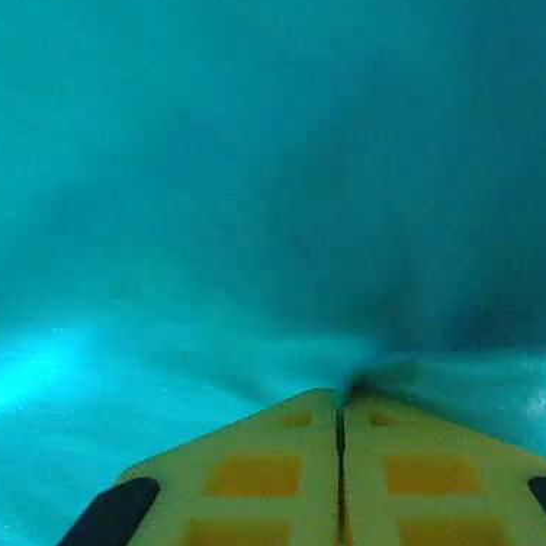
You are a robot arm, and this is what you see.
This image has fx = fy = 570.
> How far left or right, up or down, and forward or back must the fingertips move to reach the cloth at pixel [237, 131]? No need to be exact.
Travel 2 centimetres left, 4 centimetres up and 2 centimetres forward.
